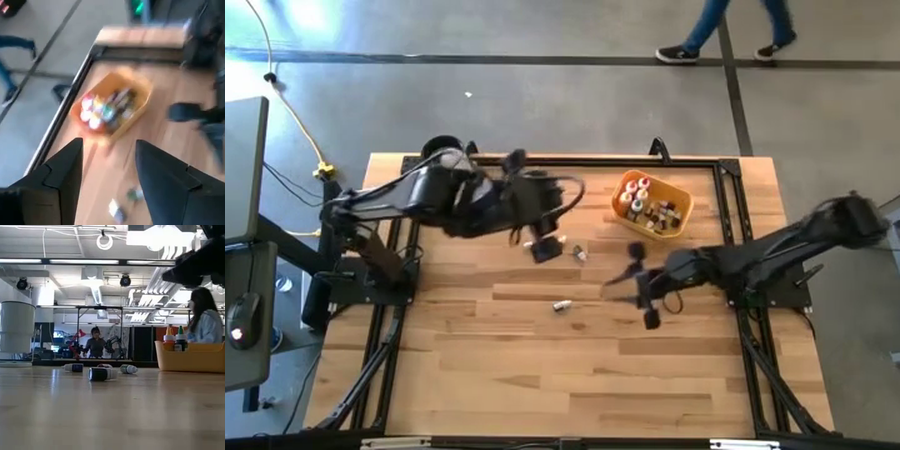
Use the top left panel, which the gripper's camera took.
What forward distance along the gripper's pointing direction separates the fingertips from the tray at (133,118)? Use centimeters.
About 39.6 centimeters
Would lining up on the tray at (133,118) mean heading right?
Yes
